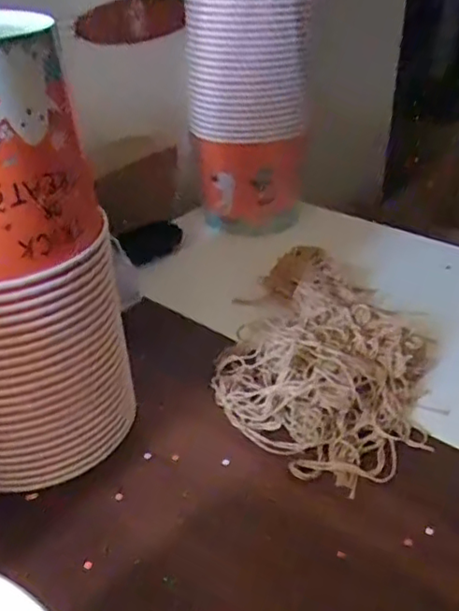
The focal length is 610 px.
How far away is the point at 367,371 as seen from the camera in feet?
1.710

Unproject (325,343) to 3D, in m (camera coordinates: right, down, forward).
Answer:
(0.086, 0.034, 0.547)

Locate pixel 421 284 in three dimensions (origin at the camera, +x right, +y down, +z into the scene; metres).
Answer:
(0.268, -0.029, 0.854)

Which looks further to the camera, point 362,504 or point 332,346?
point 332,346

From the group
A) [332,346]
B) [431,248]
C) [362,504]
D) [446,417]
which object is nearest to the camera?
[362,504]

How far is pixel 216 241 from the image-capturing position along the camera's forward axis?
845 millimetres

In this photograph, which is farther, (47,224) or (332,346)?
(332,346)

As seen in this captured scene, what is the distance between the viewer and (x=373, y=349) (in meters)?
0.549

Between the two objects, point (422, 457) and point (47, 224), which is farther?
point (422, 457)

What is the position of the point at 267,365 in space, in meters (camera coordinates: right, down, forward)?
(0.035, 0.055, 0.553)

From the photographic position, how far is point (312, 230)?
0.868 meters

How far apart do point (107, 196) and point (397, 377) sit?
47.7 centimetres

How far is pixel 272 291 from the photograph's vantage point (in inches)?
25.94

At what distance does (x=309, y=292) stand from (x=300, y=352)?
11.8cm

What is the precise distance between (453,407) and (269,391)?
0.511m

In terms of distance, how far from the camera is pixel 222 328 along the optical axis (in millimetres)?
895

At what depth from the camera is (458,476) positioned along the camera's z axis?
469 millimetres

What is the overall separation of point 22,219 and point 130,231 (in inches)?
18.85

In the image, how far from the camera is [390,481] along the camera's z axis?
46.3cm

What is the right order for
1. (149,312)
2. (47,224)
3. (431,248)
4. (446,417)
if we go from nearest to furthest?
(47,224) → (149,312) → (431,248) → (446,417)

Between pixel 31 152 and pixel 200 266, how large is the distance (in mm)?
511

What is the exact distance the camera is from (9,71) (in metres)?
0.333

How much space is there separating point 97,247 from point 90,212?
0.025 m
